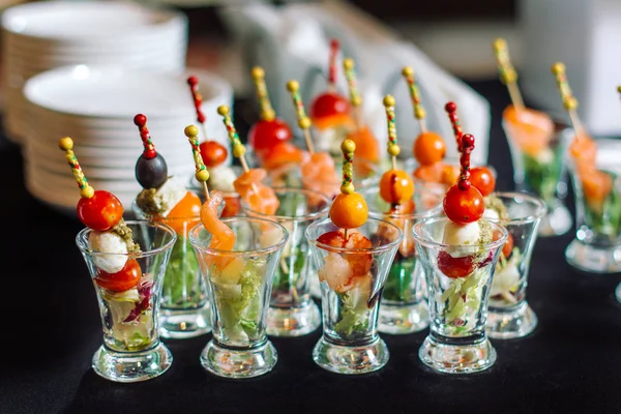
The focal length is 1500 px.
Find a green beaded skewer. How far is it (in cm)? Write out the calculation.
Pixel: (391, 130)
Opposite edges: (388, 95), (394, 169)
Size in pixels = √((394 − 388)² + (169 − 95)²) = 74 px
Real size ≈ 4.7 cm
Distance = focal length × real size / size in pixels = 1500 × 4.7 / 74 = 95.3 cm
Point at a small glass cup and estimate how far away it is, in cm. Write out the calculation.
Pixel: (239, 295)
Opposite edges: (237, 376), (243, 216)
Size in pixels = √((243 − 237)² + (376 − 216)²) = 160 px
Real size ≈ 9.9 cm
Distance = focal length × real size / size in pixels = 1500 × 9.9 / 160 = 92.8 cm
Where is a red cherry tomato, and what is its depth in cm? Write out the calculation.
Pixel: (100, 210)
Opposite edges: (78, 212), (123, 209)
Size in pixels = √((123 − 78)² + (212 − 209)²) = 45 px
Real size ≈ 2.8 cm
Distance = focal length × real size / size in pixels = 1500 × 2.8 / 45 = 93.3 cm
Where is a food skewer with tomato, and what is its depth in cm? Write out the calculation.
Pixel: (115, 265)
Opposite edges: (67, 137), (142, 348)
Size in pixels = √((142 − 67)² + (348 − 137)²) = 224 px
Real size ≈ 13.6 cm
Distance = focal length × real size / size in pixels = 1500 × 13.6 / 224 = 91.1 cm
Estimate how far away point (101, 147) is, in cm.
110.6
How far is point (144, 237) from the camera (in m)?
0.951
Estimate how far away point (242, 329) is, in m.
0.928
